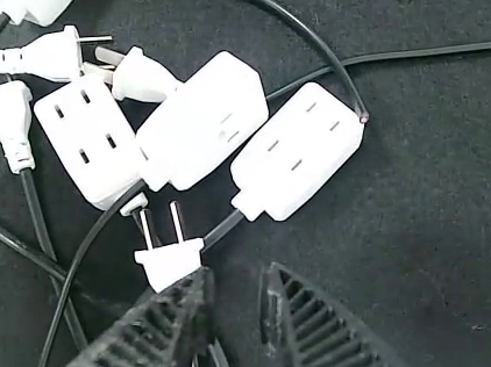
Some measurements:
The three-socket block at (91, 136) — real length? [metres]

It comes to about 0.051 m.

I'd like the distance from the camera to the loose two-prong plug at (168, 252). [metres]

Estimated at 0.192 m.

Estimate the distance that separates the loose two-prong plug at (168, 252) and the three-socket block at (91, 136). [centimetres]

Around 5.7 cm.

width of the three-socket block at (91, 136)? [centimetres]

About 3.0 cm, judging by the image.

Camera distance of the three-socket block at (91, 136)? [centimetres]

20.7 cm, roughly.

